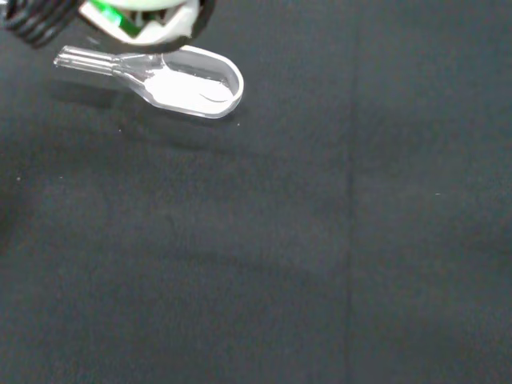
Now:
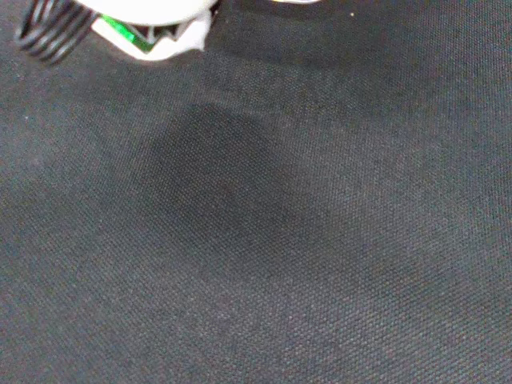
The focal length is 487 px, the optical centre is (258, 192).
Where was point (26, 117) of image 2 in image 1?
[59, 178]
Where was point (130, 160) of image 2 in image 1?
[118, 202]
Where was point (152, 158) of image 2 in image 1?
[130, 201]
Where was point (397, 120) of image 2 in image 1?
[257, 183]
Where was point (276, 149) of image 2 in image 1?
[195, 197]
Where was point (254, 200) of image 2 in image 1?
[183, 223]
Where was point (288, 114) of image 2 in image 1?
[202, 178]
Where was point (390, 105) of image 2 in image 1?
[254, 175]
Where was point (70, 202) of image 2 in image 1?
[87, 224]
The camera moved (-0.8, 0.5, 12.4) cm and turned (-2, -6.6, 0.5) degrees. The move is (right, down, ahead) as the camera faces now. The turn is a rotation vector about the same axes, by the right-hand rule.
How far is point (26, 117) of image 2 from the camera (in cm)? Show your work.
Match in image 1: (59, 178)
Lens distortion: small
With the camera's turn undone = (59, 178) rotated by (2, 6.6, -0.5) degrees = (121, 163)
Disparity in x = 121 - 26 = 95 px
Pixels from centre = 121 - 258 = -137 px
Depth = (focal length × move right - pixels from centre × move ahead) / disparity = (487 × (-0.8) - (-137) × 12.4) / 95 = (-389.6 - (-1698.8)) / 95 = 1309.2 / 95 = 13.8 cm
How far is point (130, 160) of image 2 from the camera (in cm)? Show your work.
Match in image 1: (118, 202)
Lens distortion: small
With the camera's turn undone = (118, 202) rotated by (2, 6.6, -0.5) degrees = (177, 186)
Disparity in x = 177 - 130 = 47 px
Pixels from centre = 177 - 258 = -81 px
Depth = (focal length × move right - pixels from centre × move ahead) / disparity = (487 × (-0.8) - (-81) × 12.4) / 47 = (-389.6 - (-1004.4)) / 47 = 614.8 / 47 = 13.1 cm
